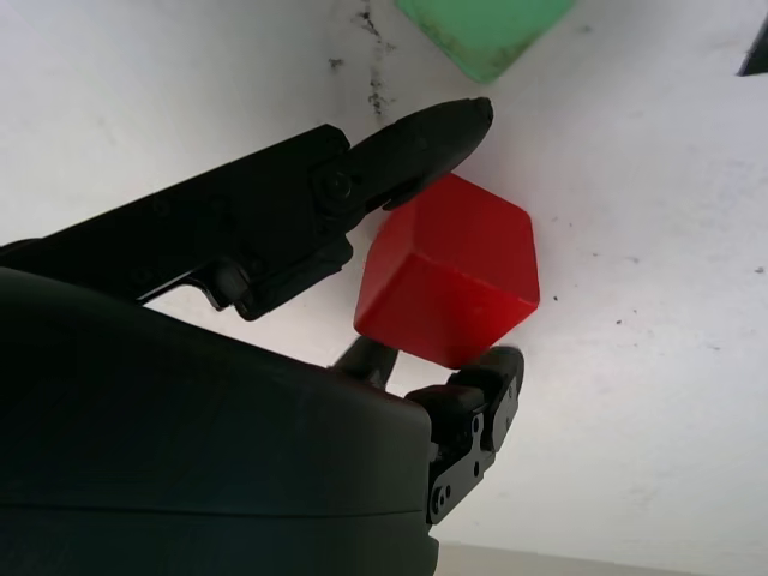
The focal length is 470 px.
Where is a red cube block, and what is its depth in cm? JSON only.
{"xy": [450, 282], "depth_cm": 14.1}
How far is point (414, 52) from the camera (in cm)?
13.9
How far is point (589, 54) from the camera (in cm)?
13.4
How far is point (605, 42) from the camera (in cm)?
13.1
